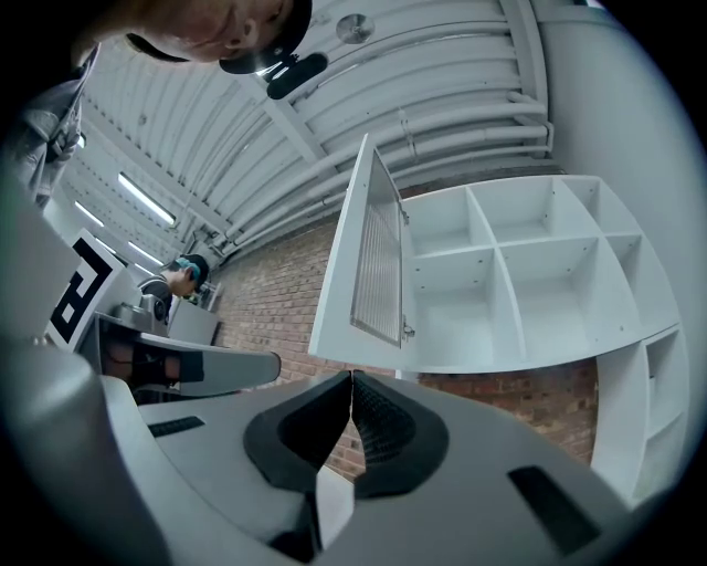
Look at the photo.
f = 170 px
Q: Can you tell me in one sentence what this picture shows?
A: A fisheye view past a gripper's dark fingertips shows a white wall cabinet with an open door on a brick wall, with people in the room under a white ceiling.
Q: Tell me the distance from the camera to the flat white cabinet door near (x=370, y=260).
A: 281 mm
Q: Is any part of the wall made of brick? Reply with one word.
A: Yes
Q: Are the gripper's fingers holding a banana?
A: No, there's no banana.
